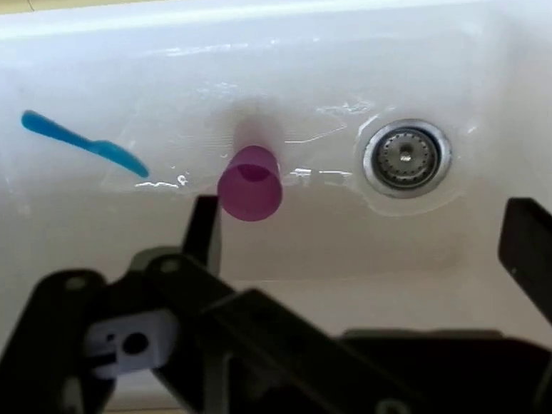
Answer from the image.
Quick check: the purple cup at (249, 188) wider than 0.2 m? nope
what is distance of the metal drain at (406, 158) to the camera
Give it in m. 0.682 m
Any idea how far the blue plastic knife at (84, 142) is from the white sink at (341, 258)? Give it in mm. 385 mm
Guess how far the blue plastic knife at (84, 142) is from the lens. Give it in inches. 26.9 in
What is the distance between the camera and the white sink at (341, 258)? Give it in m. 0.742 m
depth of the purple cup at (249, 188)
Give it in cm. 65.5 cm
